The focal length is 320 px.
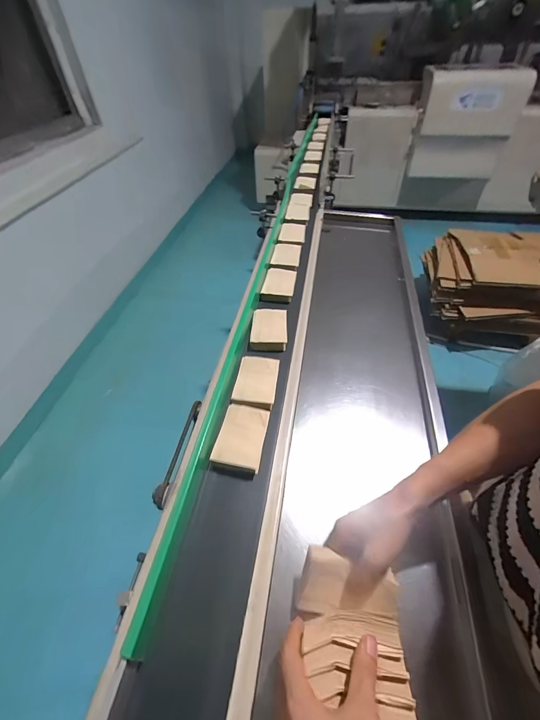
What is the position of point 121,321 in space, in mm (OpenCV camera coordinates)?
(-975, -252, 2098)

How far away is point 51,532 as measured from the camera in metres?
1.479

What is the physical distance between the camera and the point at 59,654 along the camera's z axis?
4.093 ft

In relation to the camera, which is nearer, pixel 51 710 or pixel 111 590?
pixel 51 710

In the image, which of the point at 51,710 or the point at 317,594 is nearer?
the point at 317,594

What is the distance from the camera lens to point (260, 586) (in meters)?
0.403

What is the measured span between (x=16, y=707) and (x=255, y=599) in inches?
55.52

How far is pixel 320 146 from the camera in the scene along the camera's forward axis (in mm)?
1636

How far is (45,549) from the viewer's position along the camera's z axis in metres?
1.429

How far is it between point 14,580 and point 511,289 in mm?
2568

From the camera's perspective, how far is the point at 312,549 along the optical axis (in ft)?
1.232

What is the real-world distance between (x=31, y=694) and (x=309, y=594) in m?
1.484

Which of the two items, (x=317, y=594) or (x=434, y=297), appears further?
(x=434, y=297)

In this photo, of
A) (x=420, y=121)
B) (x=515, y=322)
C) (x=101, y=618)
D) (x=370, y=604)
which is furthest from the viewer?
(x=420, y=121)

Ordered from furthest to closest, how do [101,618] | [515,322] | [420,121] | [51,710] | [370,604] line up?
[420,121] → [515,322] → [101,618] → [51,710] → [370,604]

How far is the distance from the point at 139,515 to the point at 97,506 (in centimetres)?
21.8

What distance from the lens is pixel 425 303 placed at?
1.705m

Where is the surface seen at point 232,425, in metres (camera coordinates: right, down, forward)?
(-0.061, 0.105, 0.519)

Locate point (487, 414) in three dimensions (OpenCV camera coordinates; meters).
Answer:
(0.257, 0.064, 0.379)

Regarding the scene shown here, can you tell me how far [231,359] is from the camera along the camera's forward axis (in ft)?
1.945

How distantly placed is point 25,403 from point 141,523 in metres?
1.009

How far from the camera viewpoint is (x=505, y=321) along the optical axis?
1.614 metres

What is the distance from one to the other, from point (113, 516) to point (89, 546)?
15.0 cm
